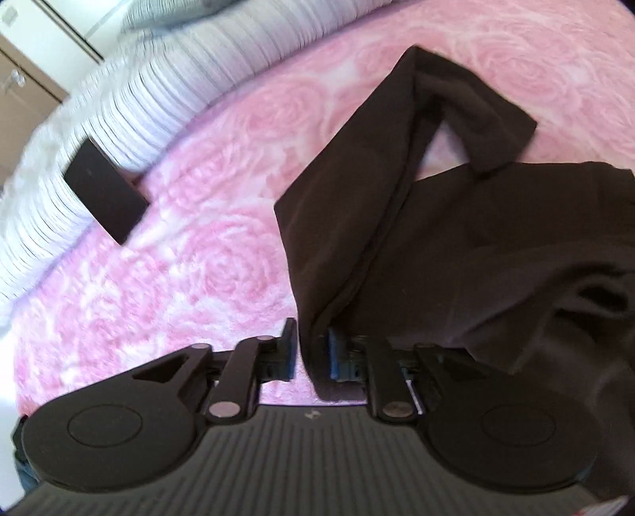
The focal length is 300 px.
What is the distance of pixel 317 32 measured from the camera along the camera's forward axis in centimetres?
29.5

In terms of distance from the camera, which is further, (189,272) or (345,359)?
(189,272)

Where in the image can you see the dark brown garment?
(456, 247)

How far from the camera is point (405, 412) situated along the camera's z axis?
6.0cm

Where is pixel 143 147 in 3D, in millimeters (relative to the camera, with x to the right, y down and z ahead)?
(-221, -145, 315)

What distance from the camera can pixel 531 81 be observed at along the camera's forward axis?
0.186 metres

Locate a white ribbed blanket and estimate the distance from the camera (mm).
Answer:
(159, 96), 282 mm

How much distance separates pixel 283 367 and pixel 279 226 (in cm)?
15.0

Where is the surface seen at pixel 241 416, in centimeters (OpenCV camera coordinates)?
(-1.7, 3.6, 5.9)

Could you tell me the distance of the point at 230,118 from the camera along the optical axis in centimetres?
31.0

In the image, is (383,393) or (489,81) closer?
(383,393)

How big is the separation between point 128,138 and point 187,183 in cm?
11.6

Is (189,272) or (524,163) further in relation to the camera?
(189,272)

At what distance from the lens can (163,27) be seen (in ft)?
0.947

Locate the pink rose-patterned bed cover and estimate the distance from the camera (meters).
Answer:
[190,247], 0.272 meters

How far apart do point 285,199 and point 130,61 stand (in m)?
0.352

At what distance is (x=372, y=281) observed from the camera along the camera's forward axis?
19.9 centimetres

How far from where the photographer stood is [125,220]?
323 millimetres

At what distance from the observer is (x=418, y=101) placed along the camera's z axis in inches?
8.54

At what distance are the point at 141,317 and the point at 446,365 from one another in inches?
12.17
